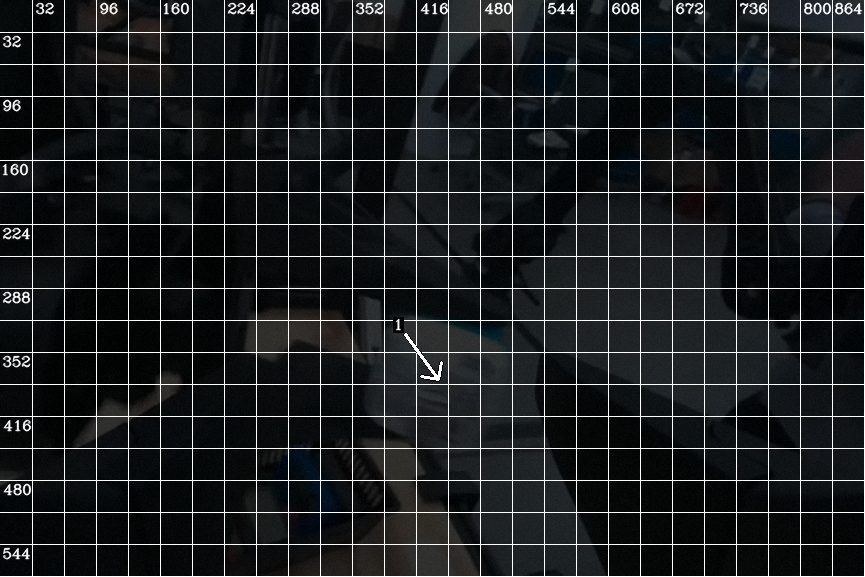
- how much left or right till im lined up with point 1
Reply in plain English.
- The lateral move that lines the hand up with point 1 is 12mm right.
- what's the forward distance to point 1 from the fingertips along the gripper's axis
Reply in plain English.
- Along the tool axis, point 1 sits beyond the tool tip by 34mm.
